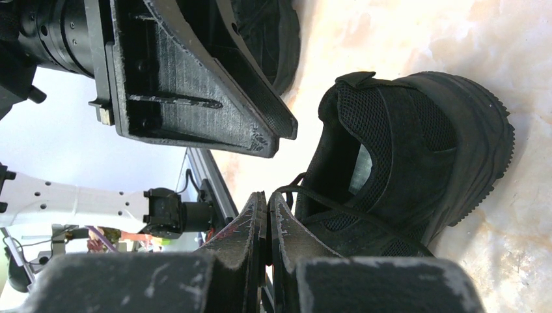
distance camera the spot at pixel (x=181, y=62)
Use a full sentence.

The scene depth at the spot at pixel (x=181, y=62) is 14.2 centimeters.

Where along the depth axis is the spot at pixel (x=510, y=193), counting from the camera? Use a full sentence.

The distance between the lens and the spot at pixel (x=510, y=193) is 17.9 centimeters.

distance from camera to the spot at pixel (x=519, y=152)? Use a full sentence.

The spot at pixel (x=519, y=152) sits 17.7 centimeters from the camera.

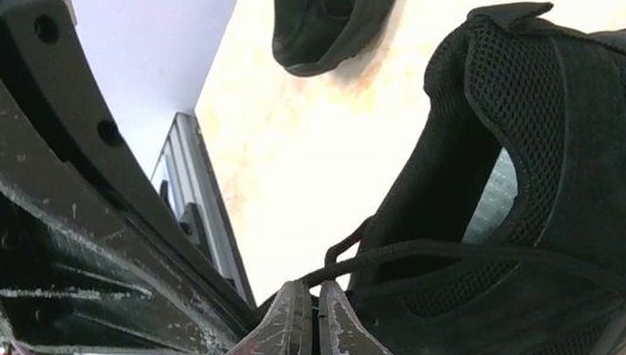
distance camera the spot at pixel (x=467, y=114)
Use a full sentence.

The scene depth at the spot at pixel (x=467, y=114) is 17.4 centimeters.

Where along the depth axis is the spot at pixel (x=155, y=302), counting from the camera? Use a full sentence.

The distance between the lens and the spot at pixel (x=155, y=302) is 15.3 centimeters.

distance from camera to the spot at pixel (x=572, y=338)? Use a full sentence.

The spot at pixel (x=572, y=338) sits 15.4 centimeters from the camera.

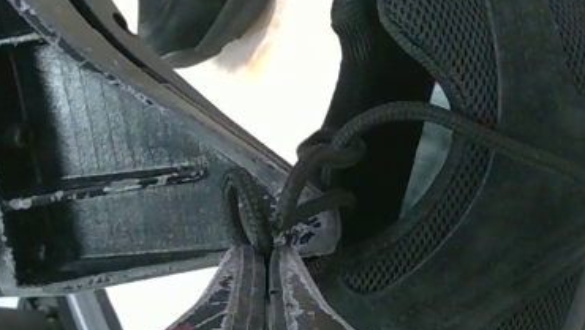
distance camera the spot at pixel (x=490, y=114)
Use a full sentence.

The scene depth at the spot at pixel (x=490, y=114) is 16.2 centimeters.

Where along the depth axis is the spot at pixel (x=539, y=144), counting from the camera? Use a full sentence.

The distance between the lens and the spot at pixel (x=539, y=144) is 16.5 centimeters.

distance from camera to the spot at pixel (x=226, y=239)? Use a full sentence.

The spot at pixel (x=226, y=239) sits 17.2 centimeters from the camera.

